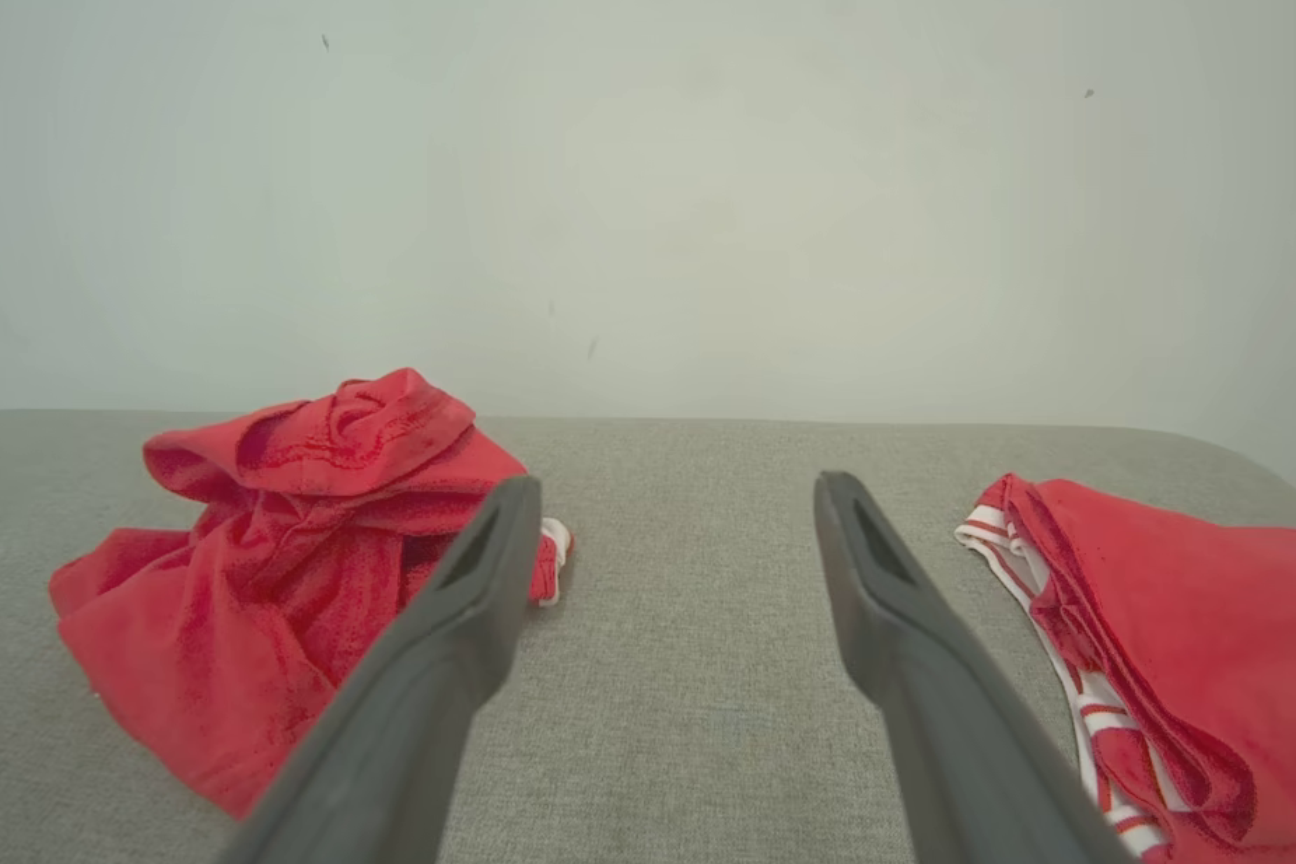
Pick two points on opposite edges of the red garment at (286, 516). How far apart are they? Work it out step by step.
True size ≈ 13.7 cm
Edges: (121, 722), (405, 370)
Size in the image = √((405 − 121)² + (722 − 370)²) = 452 px
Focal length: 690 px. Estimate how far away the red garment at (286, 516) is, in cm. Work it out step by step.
Distance = focal length × true size ÷ size in the image = 690 × 13.7 ÷ 452 = 20.9 cm
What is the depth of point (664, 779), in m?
0.22
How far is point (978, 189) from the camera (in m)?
0.53
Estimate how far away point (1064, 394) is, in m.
0.60
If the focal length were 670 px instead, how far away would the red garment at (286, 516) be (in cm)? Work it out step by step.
Distance = focal length × true size ÷ size in the image = 670 × 13.7 ÷ 452 = 20.3 cm
